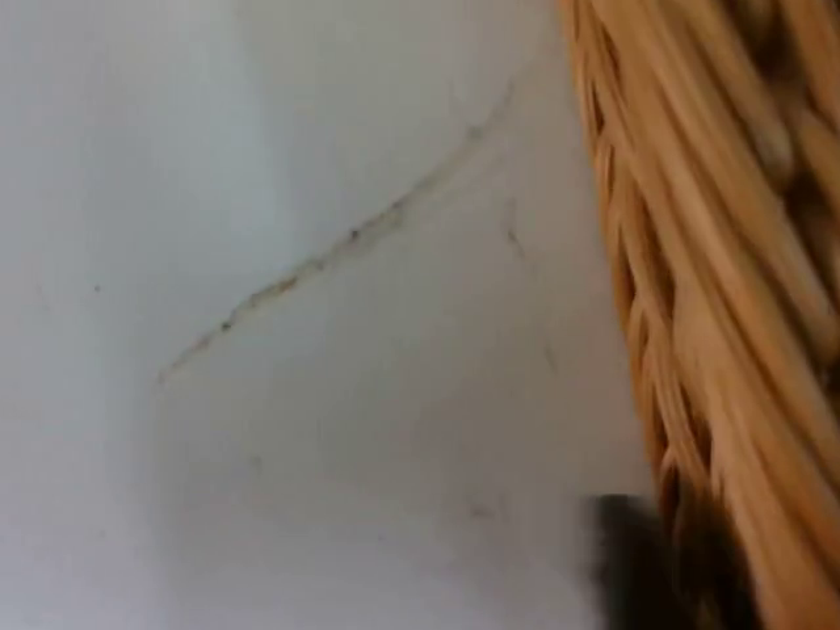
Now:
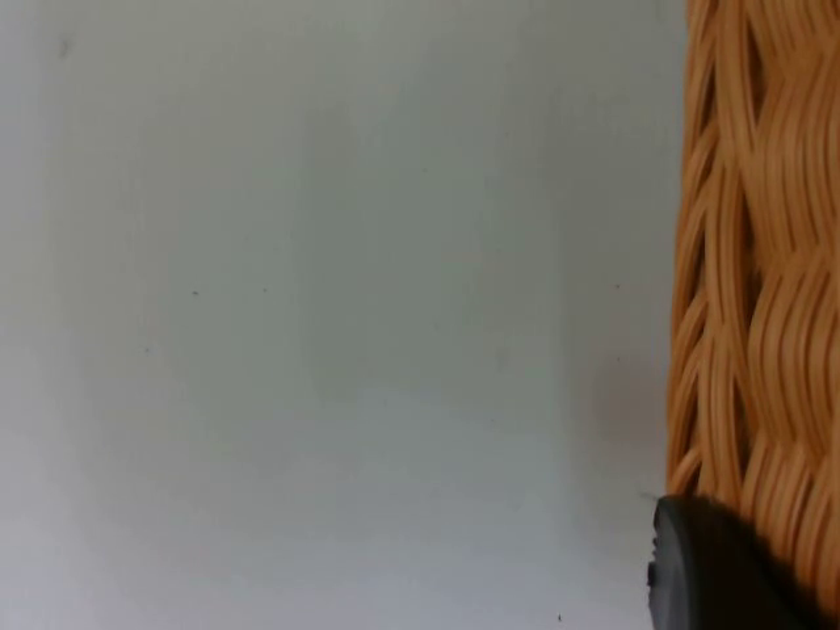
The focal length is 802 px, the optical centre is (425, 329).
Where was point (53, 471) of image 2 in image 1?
out of view
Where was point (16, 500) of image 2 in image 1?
out of view
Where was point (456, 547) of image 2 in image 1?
out of view
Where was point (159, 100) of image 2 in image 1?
out of view
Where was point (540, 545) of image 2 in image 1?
out of view
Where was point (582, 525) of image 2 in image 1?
out of view
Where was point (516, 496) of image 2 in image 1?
out of view
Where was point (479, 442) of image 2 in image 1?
out of view
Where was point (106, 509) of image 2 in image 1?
out of view
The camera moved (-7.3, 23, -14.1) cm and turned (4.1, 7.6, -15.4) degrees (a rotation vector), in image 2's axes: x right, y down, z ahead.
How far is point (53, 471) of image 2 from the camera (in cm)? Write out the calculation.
Match in image 1: out of view, so can't triangulate
Estimated depth: about 21.0 cm
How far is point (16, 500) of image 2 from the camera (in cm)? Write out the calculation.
Match in image 1: out of view, so can't triangulate
Estimated depth: about 20.7 cm
